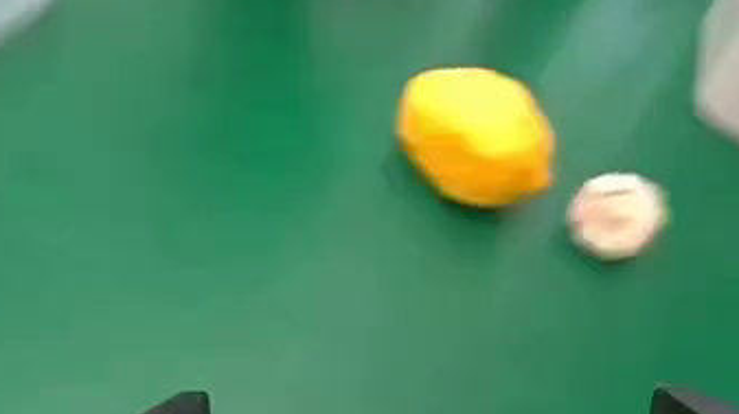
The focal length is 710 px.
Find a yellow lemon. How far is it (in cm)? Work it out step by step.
Location: (474, 125)
Opposite edges: (400, 138), (553, 138)
Size in the image = 553 - 400 = 153 px
Physical size ≈ 6.3 cm
Depth = focal length × physical size / size in the image = 710 × 6.3 / 153 = 29.2 cm
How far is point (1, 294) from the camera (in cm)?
23.9
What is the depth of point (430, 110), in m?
0.290
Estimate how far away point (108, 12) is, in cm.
32.3
